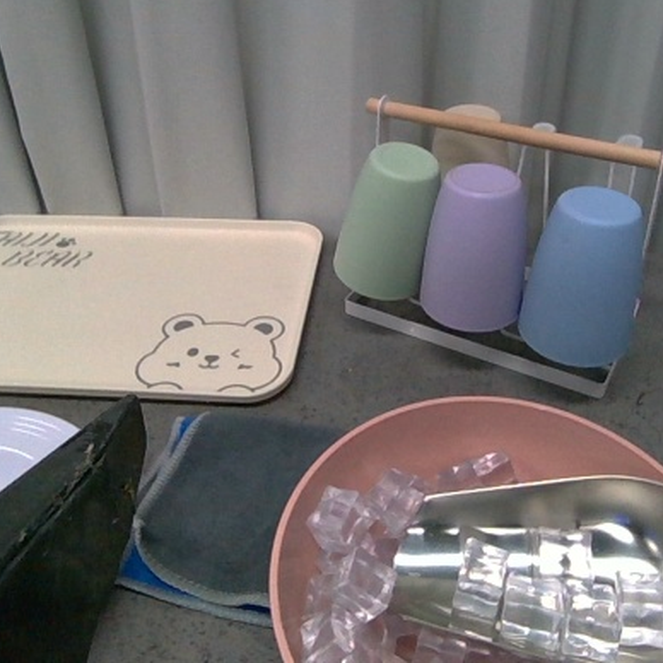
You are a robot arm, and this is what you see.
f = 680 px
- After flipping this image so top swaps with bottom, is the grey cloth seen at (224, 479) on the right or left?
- Left.
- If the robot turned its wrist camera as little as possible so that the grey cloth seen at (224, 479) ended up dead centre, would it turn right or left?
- Left.
